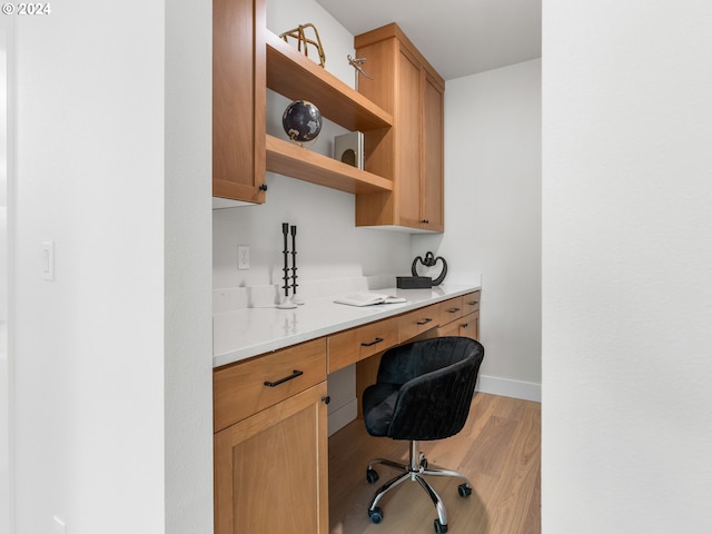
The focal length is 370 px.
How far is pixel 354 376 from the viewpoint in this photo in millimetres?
2533

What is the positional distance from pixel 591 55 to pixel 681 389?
41cm

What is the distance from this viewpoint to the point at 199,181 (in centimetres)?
84

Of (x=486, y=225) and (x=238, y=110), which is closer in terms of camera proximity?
(x=238, y=110)

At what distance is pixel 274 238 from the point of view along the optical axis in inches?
75.4

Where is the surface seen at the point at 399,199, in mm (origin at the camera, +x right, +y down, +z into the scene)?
(298, -456, 2475)

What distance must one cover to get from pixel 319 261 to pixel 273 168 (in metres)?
0.66

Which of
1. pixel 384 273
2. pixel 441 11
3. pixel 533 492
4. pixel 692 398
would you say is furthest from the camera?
pixel 384 273

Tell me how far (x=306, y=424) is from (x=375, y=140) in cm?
194

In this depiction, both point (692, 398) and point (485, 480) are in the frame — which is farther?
point (485, 480)

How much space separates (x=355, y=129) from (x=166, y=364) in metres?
2.14

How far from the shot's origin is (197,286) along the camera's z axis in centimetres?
83

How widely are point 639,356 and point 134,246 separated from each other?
36.1 inches

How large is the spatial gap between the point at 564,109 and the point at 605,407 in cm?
38

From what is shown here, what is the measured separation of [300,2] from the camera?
6.77 ft

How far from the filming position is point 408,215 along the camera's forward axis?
2623 mm

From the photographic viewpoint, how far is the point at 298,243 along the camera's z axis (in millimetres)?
2072

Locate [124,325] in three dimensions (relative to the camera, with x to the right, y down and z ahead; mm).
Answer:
(-532, 134, 838)

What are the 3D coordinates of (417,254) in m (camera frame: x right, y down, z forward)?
(0.57, -0.12, 3.40)

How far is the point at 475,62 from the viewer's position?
2930 mm

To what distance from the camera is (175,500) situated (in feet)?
2.53

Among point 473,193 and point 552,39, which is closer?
point 552,39

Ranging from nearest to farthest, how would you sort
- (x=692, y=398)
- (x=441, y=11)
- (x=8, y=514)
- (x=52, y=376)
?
1. (x=692, y=398)
2. (x=52, y=376)
3. (x=8, y=514)
4. (x=441, y=11)
